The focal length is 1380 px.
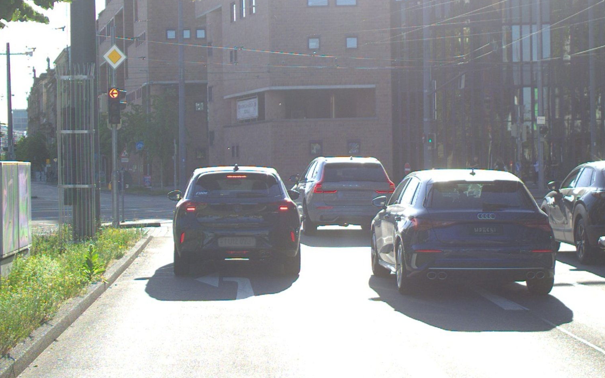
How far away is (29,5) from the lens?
44.1ft

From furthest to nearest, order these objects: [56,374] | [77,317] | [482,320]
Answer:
[482,320] → [77,317] → [56,374]

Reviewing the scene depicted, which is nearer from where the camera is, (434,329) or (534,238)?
(434,329)

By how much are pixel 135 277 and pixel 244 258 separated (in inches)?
58.8

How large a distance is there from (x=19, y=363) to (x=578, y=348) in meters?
4.58

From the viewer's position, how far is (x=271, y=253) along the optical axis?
18128 millimetres

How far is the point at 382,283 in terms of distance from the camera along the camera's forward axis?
17.2 metres

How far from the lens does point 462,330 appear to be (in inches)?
490

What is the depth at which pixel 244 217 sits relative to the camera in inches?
701

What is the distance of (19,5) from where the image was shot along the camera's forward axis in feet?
43.9

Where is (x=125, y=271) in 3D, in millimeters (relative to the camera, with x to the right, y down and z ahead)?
(-2251, 1048, 17529)

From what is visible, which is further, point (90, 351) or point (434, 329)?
point (434, 329)

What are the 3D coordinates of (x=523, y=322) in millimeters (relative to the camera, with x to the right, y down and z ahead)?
(2118, 1274, 13173)

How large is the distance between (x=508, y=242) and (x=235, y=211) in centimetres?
440

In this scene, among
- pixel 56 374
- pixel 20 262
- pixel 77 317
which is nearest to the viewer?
pixel 56 374

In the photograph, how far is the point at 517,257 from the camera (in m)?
14.9

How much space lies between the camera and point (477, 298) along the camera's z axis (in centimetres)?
1539

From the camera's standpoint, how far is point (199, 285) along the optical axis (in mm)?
16865

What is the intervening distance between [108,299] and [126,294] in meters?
0.68

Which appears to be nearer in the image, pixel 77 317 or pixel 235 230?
pixel 77 317

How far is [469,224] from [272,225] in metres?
3.86

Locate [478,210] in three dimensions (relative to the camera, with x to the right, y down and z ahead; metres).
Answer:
(1.90, 0.23, 14.91)

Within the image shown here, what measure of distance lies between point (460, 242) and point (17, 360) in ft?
20.8
